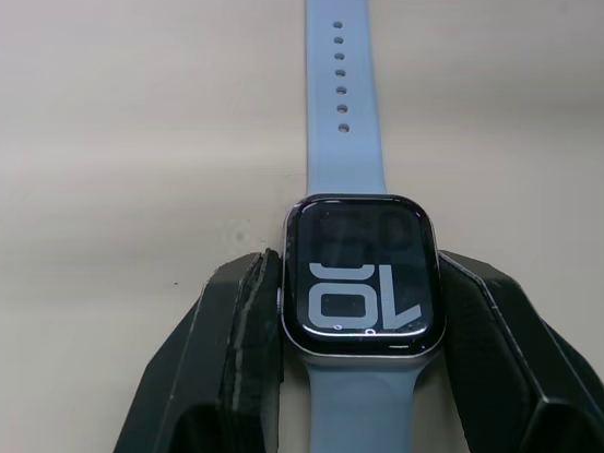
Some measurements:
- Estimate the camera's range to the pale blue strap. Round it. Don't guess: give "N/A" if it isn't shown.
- 13 centimeters
